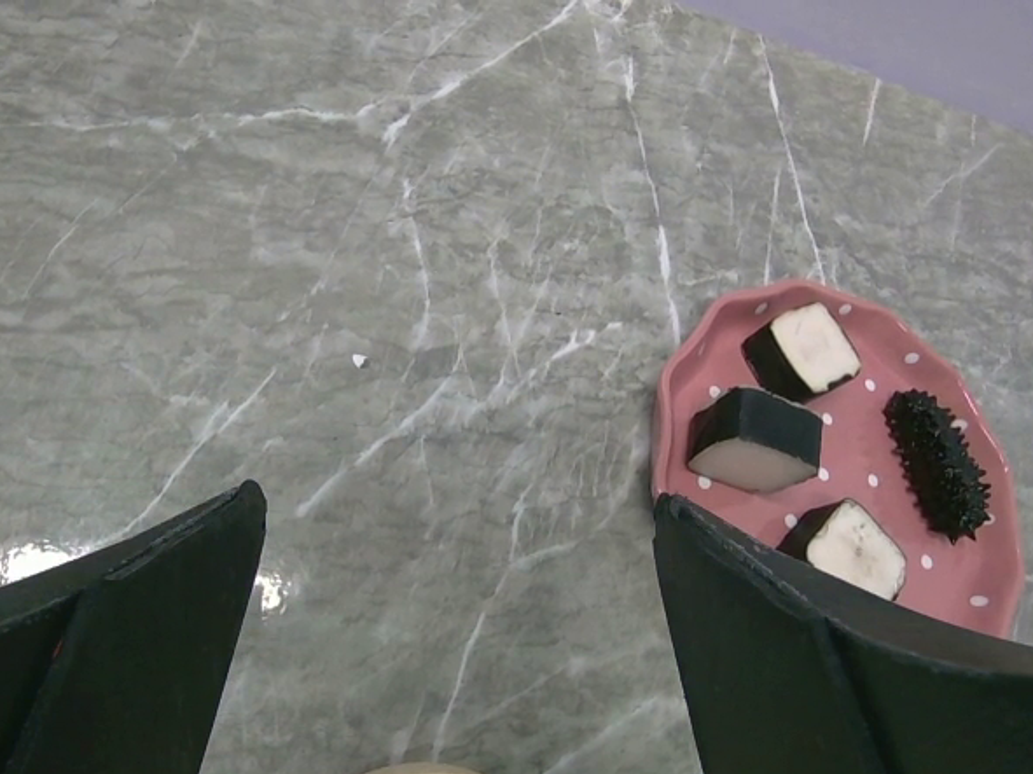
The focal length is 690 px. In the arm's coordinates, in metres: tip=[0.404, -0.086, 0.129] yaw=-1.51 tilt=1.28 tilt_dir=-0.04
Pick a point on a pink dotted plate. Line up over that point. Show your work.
Pink dotted plate: at (965, 584)
Going straight down, the gripper lands at: (371, 583)
Offset right in the picture ≈ 0.274 m
Offset up in the picture ≈ 0.012 m
Picture right, in the arm's axes = (cos(yaw), sin(yaw)) = (cos(-1.51), sin(-1.51)) = (0.061, -0.998)
Picture up, in the arm's axes = (-sin(yaw), cos(yaw)) = (0.998, 0.061)
Move = offset right * picture right + offset up * picture up = 0.274 * (0.061, -0.998) + 0.012 * (0.998, 0.061) = (0.029, -0.273) m
Target = tip + move = (0.404, -0.086) + (0.029, -0.273) = (0.433, -0.359) m
Distance to move = sqrt(0.029^2 + (-0.273)^2) = 0.275 m
Lined up already (within 0.02 m)? 0.275 >= 0.02, so no
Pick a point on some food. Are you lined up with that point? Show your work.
Food: at (755, 441)
Going straight down, the gripper lands at: (371, 583)
Offset right in the picture ≈ 0.133 m
Offset up in the picture ≈ 0.053 m
Picture right, in the arm's axes = (cos(yaw), sin(yaw)) = (cos(-1.51), sin(-1.51)) = (0.061, -0.998)
Picture up, in the arm's axes = (-sin(yaw), cos(yaw)) = (0.998, 0.061)
Move = offset right * picture right + offset up * picture up = 0.133 * (0.061, -0.998) + 0.053 * (0.998, 0.061) = (0.061, -0.130) m
Target = tip + move = (0.404, -0.086) + (0.061, -0.130) = (0.465, -0.216) m
Distance to move = sqrt(0.061^2 + (-0.130)^2) = 0.144 m
Lined up (within 0.02 m)? 0.144 >= 0.02, so no
